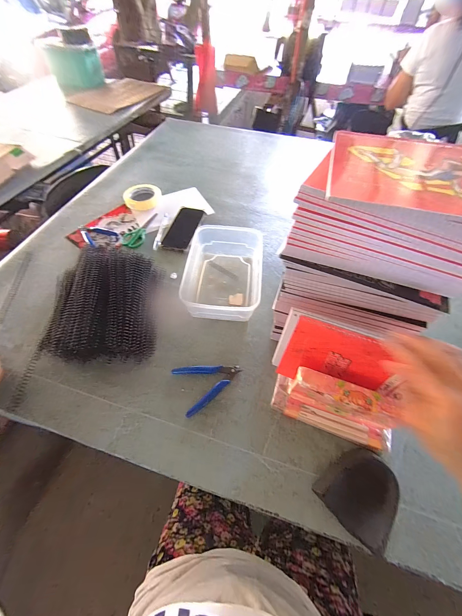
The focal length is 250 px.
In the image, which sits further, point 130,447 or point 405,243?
point 130,447

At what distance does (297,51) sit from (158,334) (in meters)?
1.962

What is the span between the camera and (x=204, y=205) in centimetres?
75.4

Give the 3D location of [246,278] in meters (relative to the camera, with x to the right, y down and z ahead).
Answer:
(0.037, -0.070, 0.593)

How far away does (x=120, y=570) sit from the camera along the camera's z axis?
97.5 cm

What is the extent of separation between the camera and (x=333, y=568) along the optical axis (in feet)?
1.438

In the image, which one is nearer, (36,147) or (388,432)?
(388,432)

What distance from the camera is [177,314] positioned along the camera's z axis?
52.9 centimetres

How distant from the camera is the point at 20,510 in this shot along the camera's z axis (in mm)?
1056

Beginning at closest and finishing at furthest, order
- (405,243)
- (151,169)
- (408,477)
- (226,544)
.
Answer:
(405,243) < (408,477) < (226,544) < (151,169)

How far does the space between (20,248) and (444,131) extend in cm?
201.0

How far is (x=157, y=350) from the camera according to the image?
0.487 meters

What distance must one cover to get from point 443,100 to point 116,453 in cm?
191.1

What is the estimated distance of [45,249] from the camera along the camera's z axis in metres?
0.649

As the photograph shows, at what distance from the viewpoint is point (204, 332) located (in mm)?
514

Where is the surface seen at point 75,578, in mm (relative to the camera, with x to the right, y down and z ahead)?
(-577, 1003, 933)

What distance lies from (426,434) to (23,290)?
0.758 meters

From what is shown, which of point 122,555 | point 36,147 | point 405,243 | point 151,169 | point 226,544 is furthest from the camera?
point 36,147

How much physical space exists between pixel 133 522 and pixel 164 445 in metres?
0.994

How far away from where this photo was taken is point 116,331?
1.452 feet

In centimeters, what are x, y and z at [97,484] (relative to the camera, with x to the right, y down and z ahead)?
(-58.7, 77.5, 110.2)

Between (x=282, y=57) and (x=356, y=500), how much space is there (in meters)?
2.319

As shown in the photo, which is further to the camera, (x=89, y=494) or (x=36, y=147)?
(x=36, y=147)
